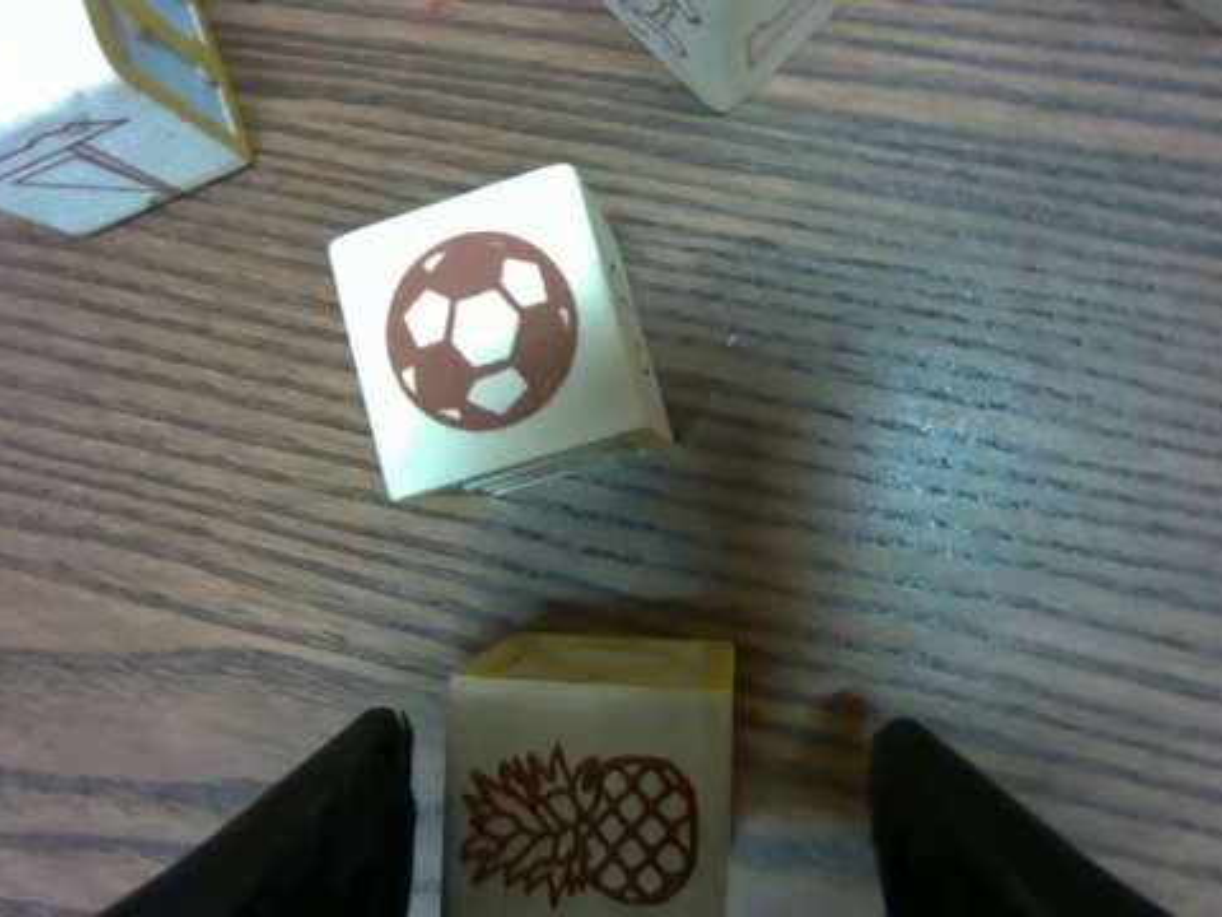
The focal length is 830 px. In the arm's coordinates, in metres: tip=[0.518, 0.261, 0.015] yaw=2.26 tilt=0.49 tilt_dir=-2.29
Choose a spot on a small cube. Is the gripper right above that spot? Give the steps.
Small cube: pixel (507, 383)
Where the gripper would land: (660, 758)
Gap right in the image ~ -0.015 m
Gap up in the image ~ 0.043 m
Image right, in the arm's axes = (cos(yaw), sin(yaw)) = (cos(2.26), sin(2.26)) = (-0.636, 0.772)
Image up, in the arm's axes = (-sin(yaw), cos(yaw)) = (-0.772, -0.636)
Move = gap right * image right + gap up * image up = -0.015 * (-0.636, 0.772) + 0.043 * (-0.772, -0.636) = (-0.024, -0.039) m
Target = tip + move = (0.518, 0.261) + (-0.024, -0.039) = (0.494, 0.222) m
Length of the move = sqrt((-0.024)**2 + (-0.039)**2) = 0.046 m
Lined up (within 0.02 m)? 0.046 >= 0.02, so no
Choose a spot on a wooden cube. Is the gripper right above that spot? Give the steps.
Wooden cube: pixel (586, 829)
Where the gripper would land: (660, 758)
Gap right in the image ~ -0.007 m
Gap up in the image ~ -0.003 m
Image right, in the arm's axes = (cos(yaw), sin(yaw)) = (cos(2.26), sin(2.26)) = (-0.636, 0.772)
Image up, in the arm's axes = (-sin(yaw), cos(yaw)) = (-0.772, -0.636)
Move = gap right * image right + gap up * image up = -0.007 * (-0.636, 0.772) + (-0.003) * (-0.772, -0.636) = (0.007, -0.003) m
Target = tip + move = (0.518, 0.261) + (0.007, -0.003) = (0.525, 0.258) m
Length of the move = sqrt(0.007**2 + (-0.003)**2) = 0.008 m
Lined up (within 0.02 m)? 0.008 < 0.02, so yes
